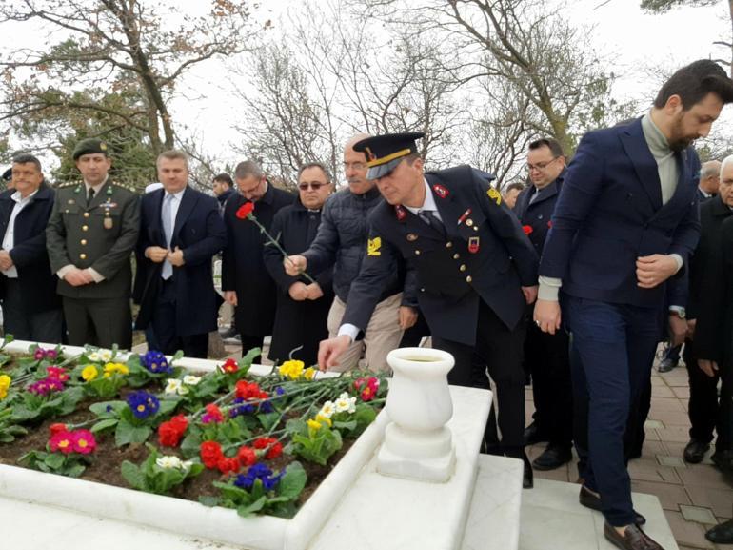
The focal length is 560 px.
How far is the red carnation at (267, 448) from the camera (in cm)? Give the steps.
Edges: (252, 445), (283, 445)
True size ≈ 10.0 cm
Apparent size = 283 − 252 = 31 px
Distance = focal length × true size / apparent size = 560 × 10.0 / 31 = 180.6 cm
